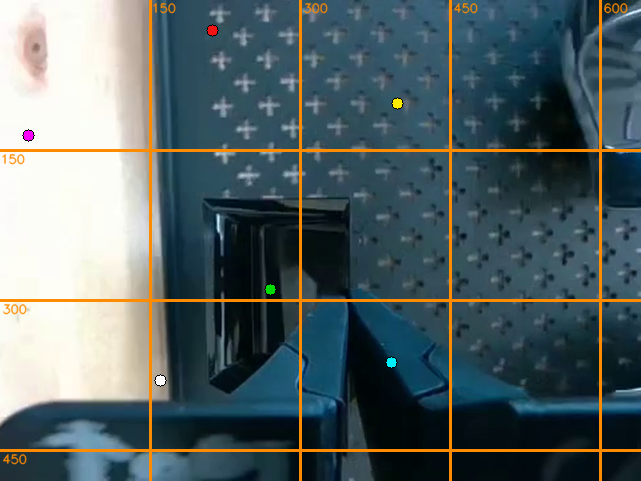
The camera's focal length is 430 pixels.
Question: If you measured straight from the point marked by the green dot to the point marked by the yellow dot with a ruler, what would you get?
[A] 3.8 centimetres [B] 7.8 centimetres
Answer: B

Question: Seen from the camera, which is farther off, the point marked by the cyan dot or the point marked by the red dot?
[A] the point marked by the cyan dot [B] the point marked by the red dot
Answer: B

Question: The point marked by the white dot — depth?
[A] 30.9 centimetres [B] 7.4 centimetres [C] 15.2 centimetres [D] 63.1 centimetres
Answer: C

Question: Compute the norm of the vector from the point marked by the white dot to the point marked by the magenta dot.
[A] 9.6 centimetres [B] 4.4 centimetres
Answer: A

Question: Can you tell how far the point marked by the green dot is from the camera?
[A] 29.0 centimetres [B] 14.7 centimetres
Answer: B

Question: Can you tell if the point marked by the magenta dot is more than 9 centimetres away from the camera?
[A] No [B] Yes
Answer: B

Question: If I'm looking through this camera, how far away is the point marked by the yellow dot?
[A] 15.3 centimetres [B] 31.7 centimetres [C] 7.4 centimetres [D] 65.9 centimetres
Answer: A

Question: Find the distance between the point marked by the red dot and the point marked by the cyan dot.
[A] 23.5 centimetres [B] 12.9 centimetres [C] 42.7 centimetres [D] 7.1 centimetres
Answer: B

